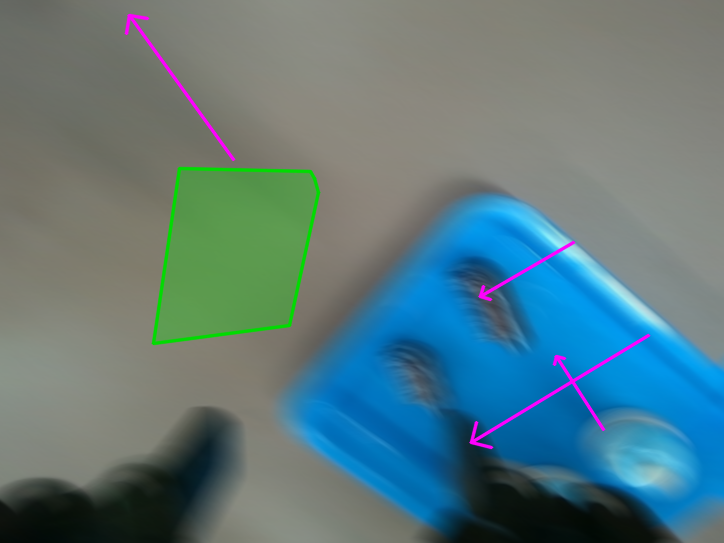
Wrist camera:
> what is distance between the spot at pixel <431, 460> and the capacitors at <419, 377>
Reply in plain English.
Straight-line distance, the spot at pixel <431, 460> to the capacitors at <419, 377>: 4.4 inches.
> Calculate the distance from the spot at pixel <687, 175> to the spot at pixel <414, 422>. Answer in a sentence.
The distance of the spot at pixel <687, 175> from the spot at pixel <414, 422> is about 11.3 inches.
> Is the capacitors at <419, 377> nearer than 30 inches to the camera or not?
Yes
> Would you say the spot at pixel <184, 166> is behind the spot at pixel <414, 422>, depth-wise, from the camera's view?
No
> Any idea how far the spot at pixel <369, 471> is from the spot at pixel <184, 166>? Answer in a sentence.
The Euclidean distance from the spot at pixel <369, 471> to the spot at pixel <184, 166> measures 11.6 inches.
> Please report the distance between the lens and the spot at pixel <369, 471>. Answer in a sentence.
The depth of the spot at pixel <369, 471> is 15.0 inches.
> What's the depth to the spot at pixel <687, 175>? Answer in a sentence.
The range from the camera to the spot at pixel <687, 175> is 12.1 inches.
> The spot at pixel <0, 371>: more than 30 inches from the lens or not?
No
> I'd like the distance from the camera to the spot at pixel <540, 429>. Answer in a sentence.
The spot at pixel <540, 429> is at a depth of 15.1 inches.
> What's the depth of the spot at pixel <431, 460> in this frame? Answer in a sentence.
The distance from the camera to the spot at pixel <431, 460> is 15.9 inches.
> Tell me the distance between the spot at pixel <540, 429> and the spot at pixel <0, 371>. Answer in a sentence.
In the real scene, the spot at pixel <540, 429> and the spot at pixel <0, 371> are separated by 19.6 inches, point to point.
